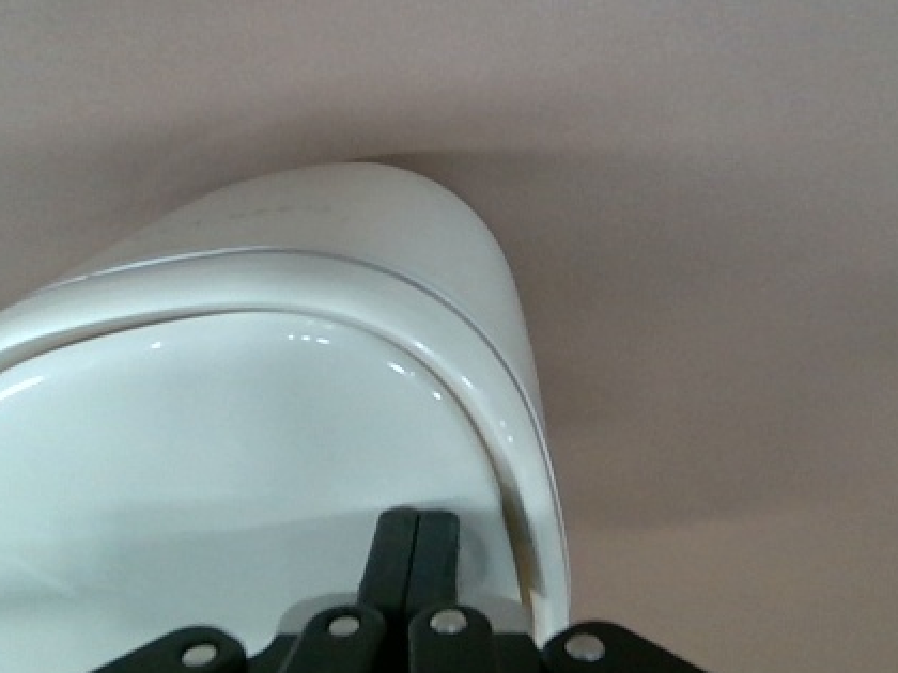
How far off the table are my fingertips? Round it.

The drop is 14 centimeters.

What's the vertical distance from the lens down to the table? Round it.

It's 27 centimeters up.

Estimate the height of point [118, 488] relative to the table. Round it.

Its height is 14 centimeters.

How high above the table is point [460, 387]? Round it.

Its height is 13 centimeters.

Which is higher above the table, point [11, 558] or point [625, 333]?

It's point [11, 558].

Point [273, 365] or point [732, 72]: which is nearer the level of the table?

Point [732, 72] is lower.

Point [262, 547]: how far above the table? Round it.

Its height is 14 centimeters.

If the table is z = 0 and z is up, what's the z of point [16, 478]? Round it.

Its height is 14 centimeters.

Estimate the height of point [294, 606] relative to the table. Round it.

Its height is 14 centimeters.

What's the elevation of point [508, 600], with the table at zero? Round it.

It's 14 centimeters up.

